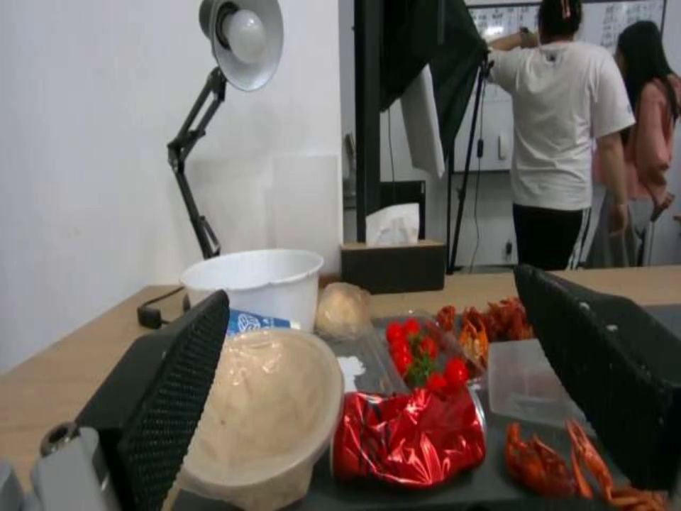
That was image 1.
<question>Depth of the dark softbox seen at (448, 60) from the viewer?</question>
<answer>The dark softbox seen at (448, 60) appears at a camera distance of 132.4 centimeters.</answer>
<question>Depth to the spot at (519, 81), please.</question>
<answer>The range from the camera to the spot at (519, 81) is 165.6 centimeters.</answer>
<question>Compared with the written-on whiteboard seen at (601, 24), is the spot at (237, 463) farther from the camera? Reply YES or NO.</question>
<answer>NO</answer>
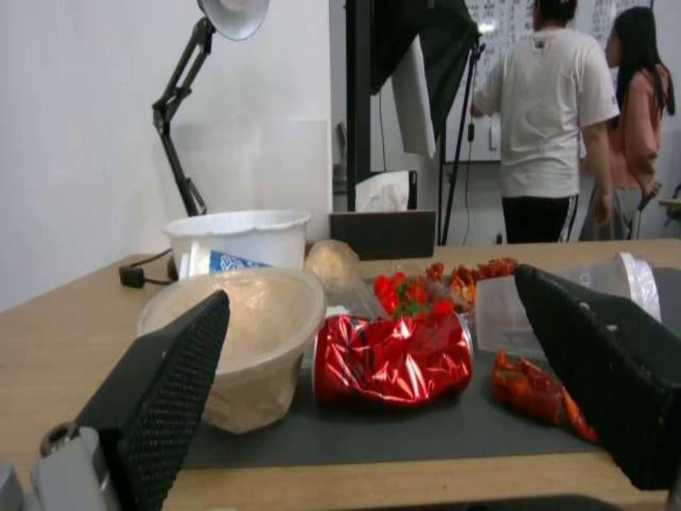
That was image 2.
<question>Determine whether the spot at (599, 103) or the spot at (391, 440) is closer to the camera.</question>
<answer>In this photo, of the spot at (599, 103) and the spot at (391, 440), the one closer to the camera is the spot at (391, 440).</answer>
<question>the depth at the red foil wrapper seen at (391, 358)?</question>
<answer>The depth of the red foil wrapper seen at (391, 358) is 29.6 centimeters.</answer>
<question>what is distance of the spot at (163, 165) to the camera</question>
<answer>From where the picture was taken, the spot at (163, 165) is about 82.1 centimeters away.</answer>
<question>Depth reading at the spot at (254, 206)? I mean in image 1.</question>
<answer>Relative to the camera, the spot at (254, 206) sits at a depth of 83.8 centimeters.</answer>
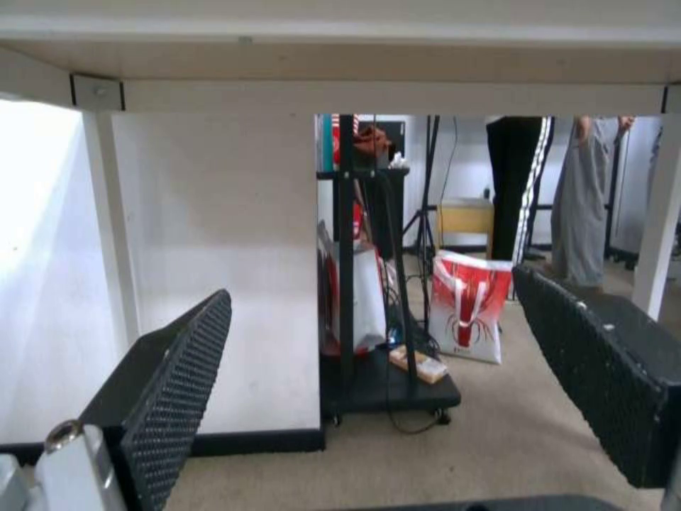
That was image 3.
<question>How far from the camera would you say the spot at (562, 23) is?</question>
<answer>The picture puts the spot at (562, 23) at a depth of 27.3 centimeters.</answer>
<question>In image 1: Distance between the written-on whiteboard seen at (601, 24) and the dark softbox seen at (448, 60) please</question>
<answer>The segment joining the written-on whiteboard seen at (601, 24) and the dark softbox seen at (448, 60) has a length of 209.6 centimeters.</answer>
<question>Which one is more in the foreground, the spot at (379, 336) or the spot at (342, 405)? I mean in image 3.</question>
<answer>Between the spot at (342, 405) and the spot at (379, 336), the nearer to the camera turns out to be the spot at (342, 405).</answer>
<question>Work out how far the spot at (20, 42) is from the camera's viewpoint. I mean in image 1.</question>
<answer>The spot at (20, 42) appears at a camera distance of 77.5 centimeters.</answer>
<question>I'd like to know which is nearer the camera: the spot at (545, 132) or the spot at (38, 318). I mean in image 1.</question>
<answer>Of the spot at (545, 132) and the spot at (38, 318), the lower depth value goes to the spot at (38, 318).</answer>
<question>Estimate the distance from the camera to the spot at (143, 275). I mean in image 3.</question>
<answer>Seen from the camera, the spot at (143, 275) lies at a depth of 84.4 centimeters.</answer>
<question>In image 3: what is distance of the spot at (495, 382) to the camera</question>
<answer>The distance from the camera to the spot at (495, 382) is 125.3 centimeters.</answer>
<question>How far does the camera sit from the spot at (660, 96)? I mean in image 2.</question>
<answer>In camera coordinates, the spot at (660, 96) has a depth of 175.0 centimeters.</answer>
